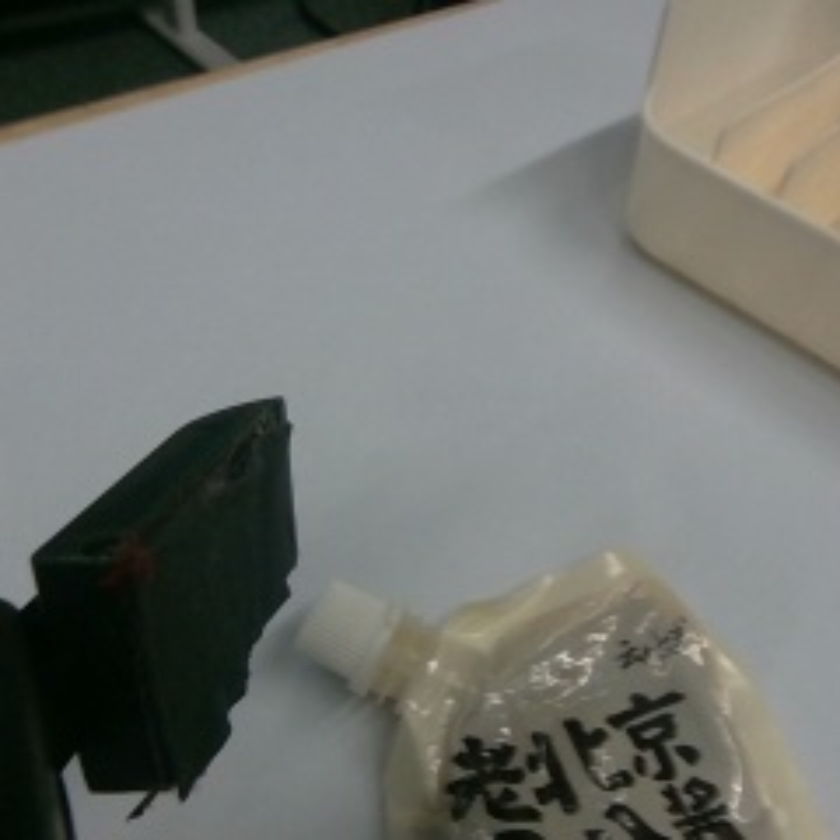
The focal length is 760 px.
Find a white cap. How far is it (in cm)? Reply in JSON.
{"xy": [351, 624], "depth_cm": 15.9}
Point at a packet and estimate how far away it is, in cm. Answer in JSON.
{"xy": [586, 733], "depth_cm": 16.2}
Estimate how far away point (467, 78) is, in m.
0.368
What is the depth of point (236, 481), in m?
0.082
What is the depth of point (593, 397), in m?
0.242
